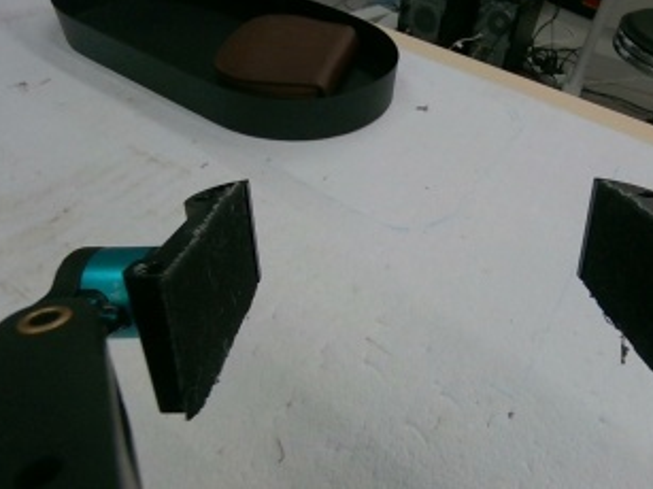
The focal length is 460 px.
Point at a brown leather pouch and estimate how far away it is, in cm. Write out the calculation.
Pixel: (283, 58)
Endpoints: (224, 44), (345, 68)
Apparent size = √((345 - 224)² + (68 - 44)²) = 123 px
True size ≈ 8.7 cm
Distance from the camera = focal length · true size / apparent size = 460 · 8.7 / 123 = 32.5 cm
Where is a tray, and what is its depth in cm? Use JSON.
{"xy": [149, 26], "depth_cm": 39.1}
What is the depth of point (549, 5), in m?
1.891
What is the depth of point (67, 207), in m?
0.236
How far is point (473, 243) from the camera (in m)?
0.250
